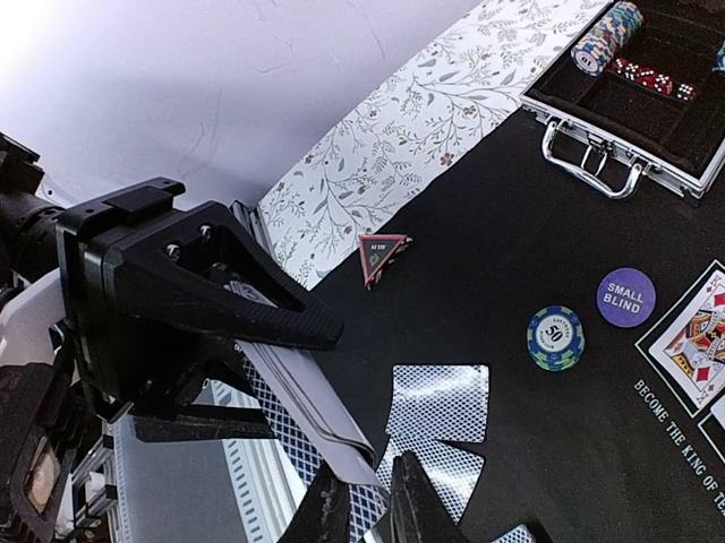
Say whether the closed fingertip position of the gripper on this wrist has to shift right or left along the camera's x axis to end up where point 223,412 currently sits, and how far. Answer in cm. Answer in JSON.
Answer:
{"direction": "left", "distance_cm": 5.7}

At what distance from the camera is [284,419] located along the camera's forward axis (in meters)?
0.125

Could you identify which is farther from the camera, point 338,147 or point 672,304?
point 338,147

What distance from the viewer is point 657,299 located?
227 mm

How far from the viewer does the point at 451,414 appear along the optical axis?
288 mm

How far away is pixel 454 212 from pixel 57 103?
60.5 cm

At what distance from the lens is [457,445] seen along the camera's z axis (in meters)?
0.274

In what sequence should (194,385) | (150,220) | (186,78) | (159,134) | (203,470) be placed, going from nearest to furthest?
1. (150,220)
2. (194,385)
3. (203,470)
4. (186,78)
5. (159,134)

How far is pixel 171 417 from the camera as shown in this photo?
131mm

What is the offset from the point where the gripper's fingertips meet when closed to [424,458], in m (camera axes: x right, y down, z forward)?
(0.047, 0.101, 0.191)

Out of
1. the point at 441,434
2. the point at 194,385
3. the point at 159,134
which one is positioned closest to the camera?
the point at 194,385

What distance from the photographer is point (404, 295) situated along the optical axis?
0.367 meters

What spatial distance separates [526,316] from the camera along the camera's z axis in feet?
0.944

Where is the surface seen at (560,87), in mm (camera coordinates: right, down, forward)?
(200, -186, 330)

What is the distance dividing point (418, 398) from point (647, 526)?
210mm

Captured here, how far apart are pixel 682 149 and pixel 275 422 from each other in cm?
34.6

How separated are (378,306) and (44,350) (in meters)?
0.306

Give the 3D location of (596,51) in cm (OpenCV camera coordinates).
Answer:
(23.4, -22.0, 29.8)

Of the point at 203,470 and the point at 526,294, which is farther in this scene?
the point at 203,470

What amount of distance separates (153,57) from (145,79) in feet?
0.124

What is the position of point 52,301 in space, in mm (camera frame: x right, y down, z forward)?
(-112, 11, 106)

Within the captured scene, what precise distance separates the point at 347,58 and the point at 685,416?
25.30 inches

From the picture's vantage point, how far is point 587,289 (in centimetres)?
26.5

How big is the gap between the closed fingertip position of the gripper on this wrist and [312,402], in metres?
0.025

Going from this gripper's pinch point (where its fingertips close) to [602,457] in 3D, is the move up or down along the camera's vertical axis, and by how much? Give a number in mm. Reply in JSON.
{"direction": "down", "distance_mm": 76}

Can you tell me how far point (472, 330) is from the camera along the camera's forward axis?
1.017 feet

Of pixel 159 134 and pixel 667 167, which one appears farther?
pixel 159 134
